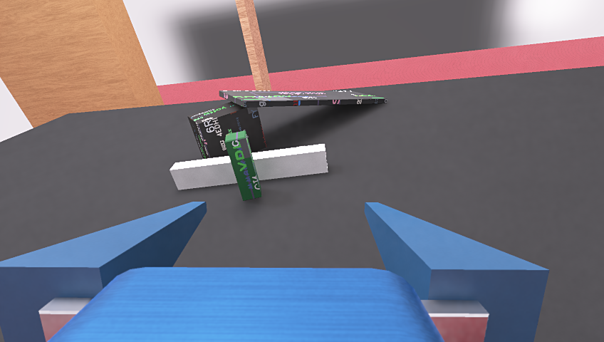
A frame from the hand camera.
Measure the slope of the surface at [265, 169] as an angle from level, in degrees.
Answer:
around 90°
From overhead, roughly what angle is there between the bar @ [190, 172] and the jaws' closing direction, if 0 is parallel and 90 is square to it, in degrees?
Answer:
around 1°
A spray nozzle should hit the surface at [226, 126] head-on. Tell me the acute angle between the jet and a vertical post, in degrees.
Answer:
around 90°
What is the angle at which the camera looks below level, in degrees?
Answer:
around 30°
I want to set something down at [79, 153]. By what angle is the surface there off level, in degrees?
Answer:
around 0°
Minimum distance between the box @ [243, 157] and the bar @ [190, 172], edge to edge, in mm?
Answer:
around 14 mm
